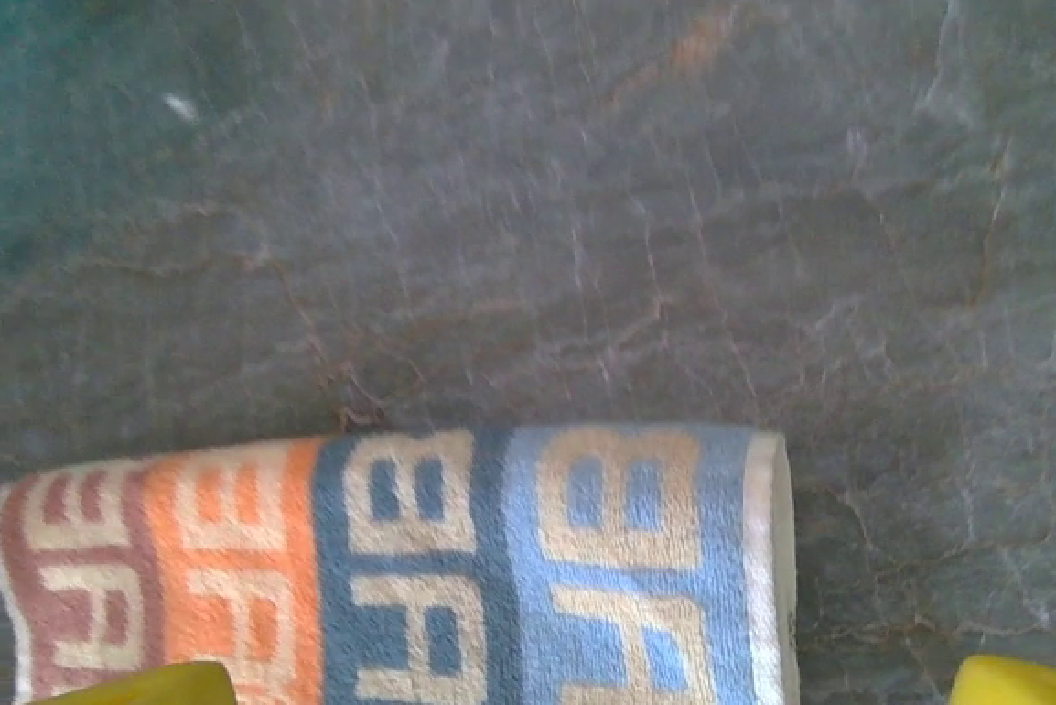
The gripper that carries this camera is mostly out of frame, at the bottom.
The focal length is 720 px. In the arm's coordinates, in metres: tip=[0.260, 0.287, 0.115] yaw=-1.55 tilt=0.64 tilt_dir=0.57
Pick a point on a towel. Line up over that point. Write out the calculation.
Towel: at (502, 645)
Spot straight below the gripper: (706, 605)
Gap right in the image ≈ -0.054 m
Gap up in the image ≈ -0.015 m
Image right, in the arm's axes = (cos(yaw), sin(yaw)) = (cos(-1.55), sin(-1.55)) = (0.021, -1.000)
Image up, in the arm's axes = (-sin(yaw), cos(yaw)) = (1.000, 0.021)
Move = gap right · image right + gap up · image up = -0.054 · (0.021, -1.000) + (-0.015) · (1.000, 0.021) = (-0.016, 0.054) m
Target = tip + move = (0.260, 0.287) + (-0.016, 0.054) = (0.244, 0.341) m
Distance to move = √((-0.016)² + 0.054²) = 0.056 m
Lined up already (within 0.02 m)? 0.056 ≥ 0.02, so no
